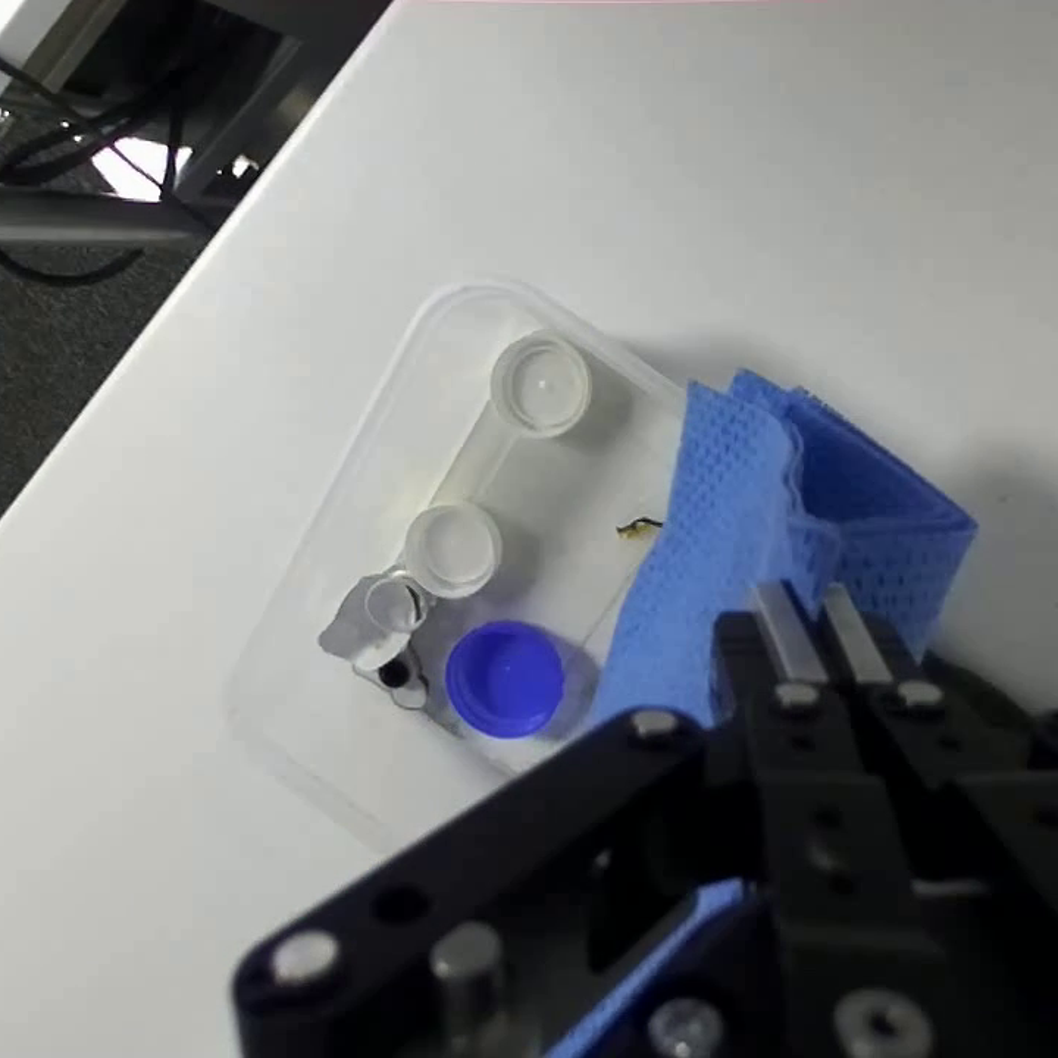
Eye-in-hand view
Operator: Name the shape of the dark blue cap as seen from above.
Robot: Round
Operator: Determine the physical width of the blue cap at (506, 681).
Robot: Approximately 4.0 cm.
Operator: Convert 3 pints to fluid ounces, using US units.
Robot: Three US pints equal 48 US fluid ounces.
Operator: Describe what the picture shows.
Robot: A dark gripper is next to a folded blue cloth and a clear plastic container on a white table, with a dark blue cap and small whitish plastic pieces in the container.
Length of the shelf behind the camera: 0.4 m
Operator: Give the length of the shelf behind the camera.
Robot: 0.4 m
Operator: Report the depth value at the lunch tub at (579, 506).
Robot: Approximately 34.2 cm.
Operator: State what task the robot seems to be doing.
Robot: Handling a blue cloth at a plastic container
